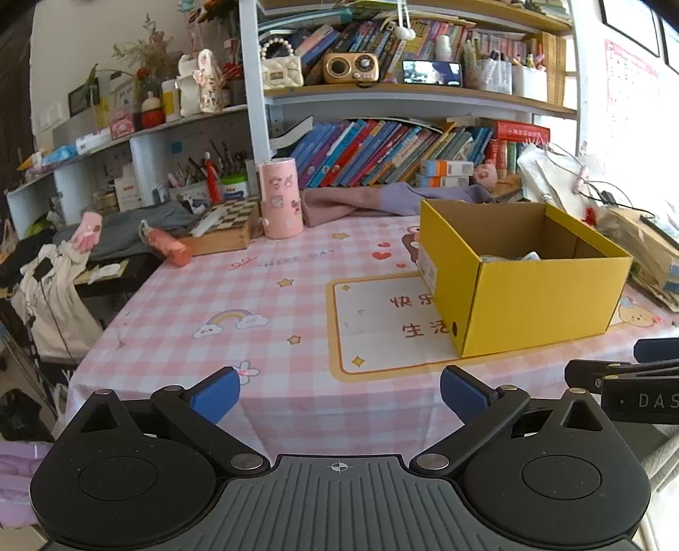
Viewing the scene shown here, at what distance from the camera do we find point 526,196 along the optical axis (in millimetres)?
601

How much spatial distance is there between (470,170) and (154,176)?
959mm

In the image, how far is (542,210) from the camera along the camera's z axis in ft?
1.452

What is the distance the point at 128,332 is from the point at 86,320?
1.120ft

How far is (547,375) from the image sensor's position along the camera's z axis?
0.986 feet

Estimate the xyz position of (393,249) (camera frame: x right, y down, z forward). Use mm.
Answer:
(93, -78, 572)

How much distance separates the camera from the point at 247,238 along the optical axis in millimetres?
625

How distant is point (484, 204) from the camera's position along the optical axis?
44.2cm

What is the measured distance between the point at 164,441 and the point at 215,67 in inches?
34.29

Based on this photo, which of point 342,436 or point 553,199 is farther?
point 553,199

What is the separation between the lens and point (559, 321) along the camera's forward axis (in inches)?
11.91

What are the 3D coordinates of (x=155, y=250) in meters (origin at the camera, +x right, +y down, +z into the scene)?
(-0.396, -0.089, 0.589)

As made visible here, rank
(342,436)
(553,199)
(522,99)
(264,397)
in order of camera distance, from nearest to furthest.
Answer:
(264,397) < (342,436) < (553,199) < (522,99)

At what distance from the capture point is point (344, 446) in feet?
1.113

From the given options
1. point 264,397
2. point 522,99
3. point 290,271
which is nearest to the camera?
point 264,397

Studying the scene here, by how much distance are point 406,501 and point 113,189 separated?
1.249 m

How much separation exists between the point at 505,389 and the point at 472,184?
0.846 meters

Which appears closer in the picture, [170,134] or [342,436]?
[342,436]

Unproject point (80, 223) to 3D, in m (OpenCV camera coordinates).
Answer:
(-0.717, -0.189, 0.639)

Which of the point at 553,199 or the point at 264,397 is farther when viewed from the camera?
the point at 553,199

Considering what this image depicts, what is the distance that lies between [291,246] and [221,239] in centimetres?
14.4

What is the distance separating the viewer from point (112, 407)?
7.0 cm

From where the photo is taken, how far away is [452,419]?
31.9 cm
